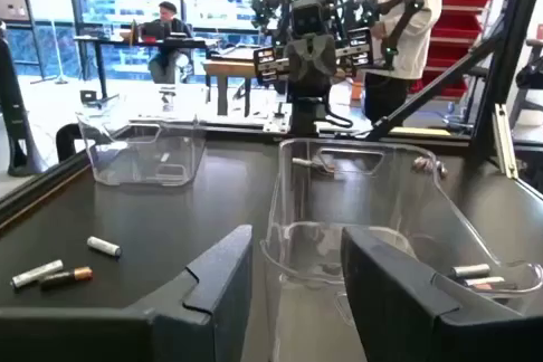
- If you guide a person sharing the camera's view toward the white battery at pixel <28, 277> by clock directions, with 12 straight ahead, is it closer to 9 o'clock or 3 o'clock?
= 9 o'clock
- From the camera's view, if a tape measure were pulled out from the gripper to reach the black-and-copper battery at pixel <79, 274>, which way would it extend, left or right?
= left
